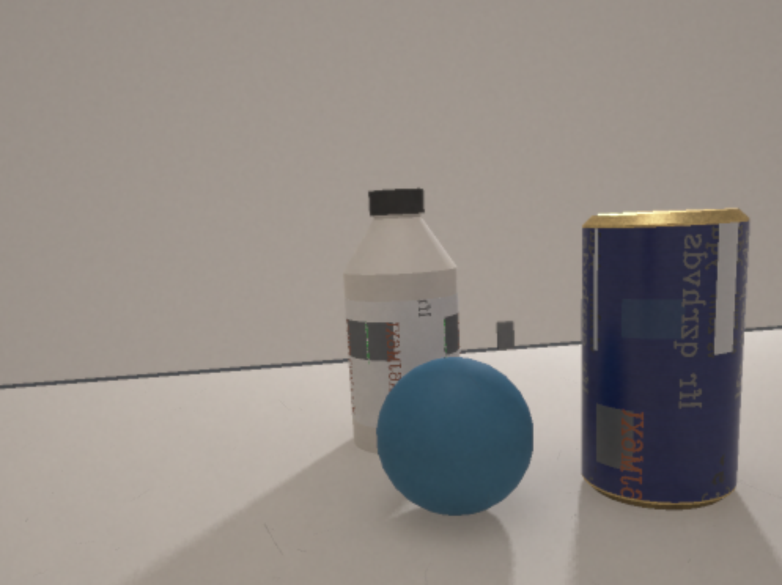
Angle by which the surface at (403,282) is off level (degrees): 89
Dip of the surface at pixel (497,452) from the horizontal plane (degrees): 87
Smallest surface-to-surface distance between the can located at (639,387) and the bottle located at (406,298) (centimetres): 7.6
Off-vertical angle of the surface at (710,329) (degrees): 0
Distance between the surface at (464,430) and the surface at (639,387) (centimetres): 7.6
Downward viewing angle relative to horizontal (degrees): 6
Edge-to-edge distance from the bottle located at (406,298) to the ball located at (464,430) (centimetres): 4.0
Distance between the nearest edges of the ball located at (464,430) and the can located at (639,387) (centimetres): 2.8
